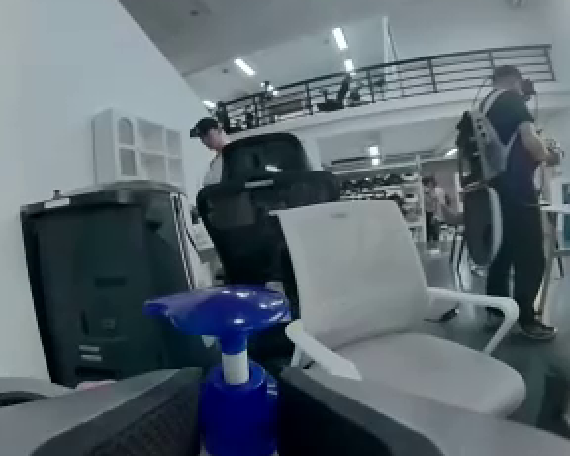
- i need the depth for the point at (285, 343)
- 41.9 inches
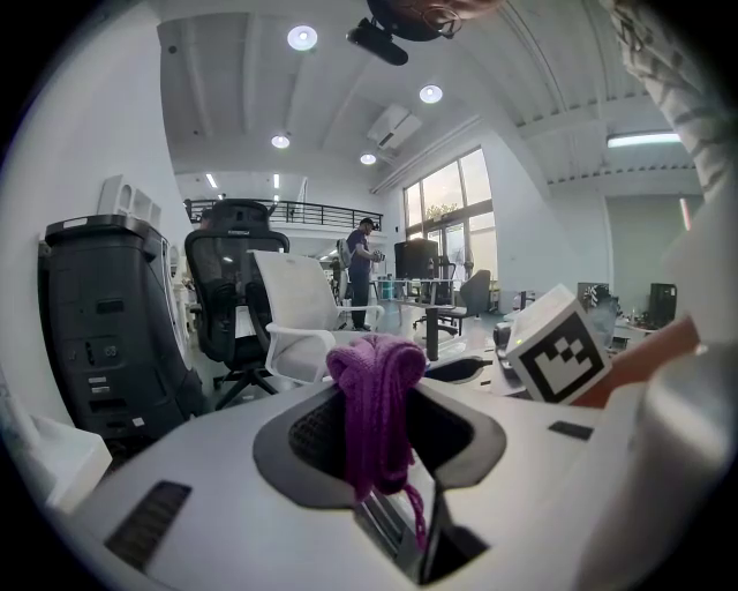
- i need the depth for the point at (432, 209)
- 195.9 inches
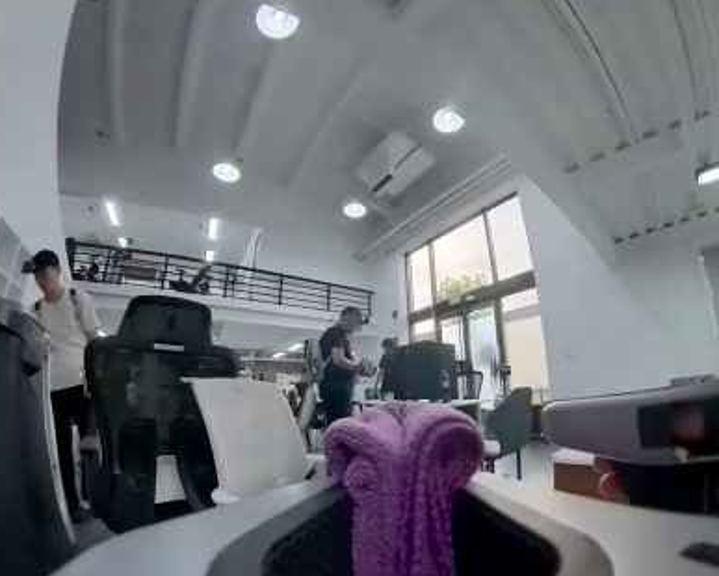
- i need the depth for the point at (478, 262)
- 205.5 inches
